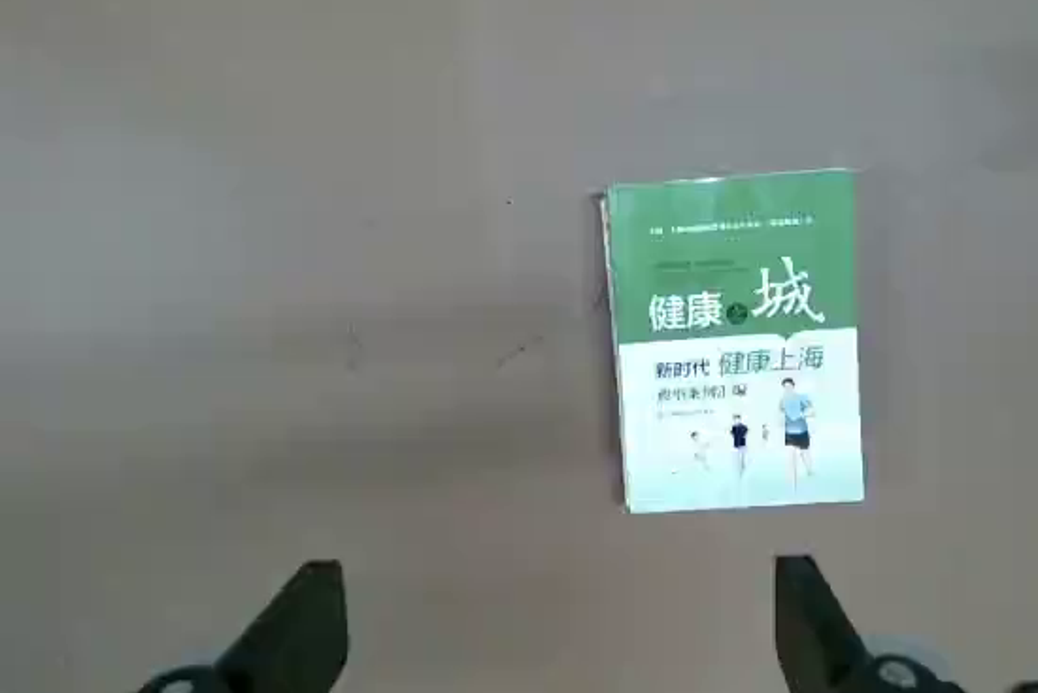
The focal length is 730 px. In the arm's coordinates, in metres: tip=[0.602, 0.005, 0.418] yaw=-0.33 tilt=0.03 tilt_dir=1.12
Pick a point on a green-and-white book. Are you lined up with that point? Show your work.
Green-and-white book: at (735, 342)
Going straight down, the gripper lands at: (595, 329)
Gap right in the image ≈ 0.100 m
Gap up in the image ≈ -0.006 m
Image right, in the arm's axes = (cos(yaw), sin(yaw)) = (cos(-0.33), sin(-0.33)) = (0.946, -0.324)
Image up, in the arm's axes = (-sin(yaw), cos(yaw)) = (0.324, 0.946)
Move = gap right × image right + gap up × image up = 0.100 × (0.946, -0.324) + (-0.006) × (0.324, 0.946) = (0.093, -0.038) m
Target = tip + move = (0.602, 0.005) + (0.093, -0.038) = (0.695, -0.033) m
Distance to move = √(0.093² + (-0.038)²) = 0.100 m
Lined up (within 0.02 m)? 0.100 ≥ 0.02, so no
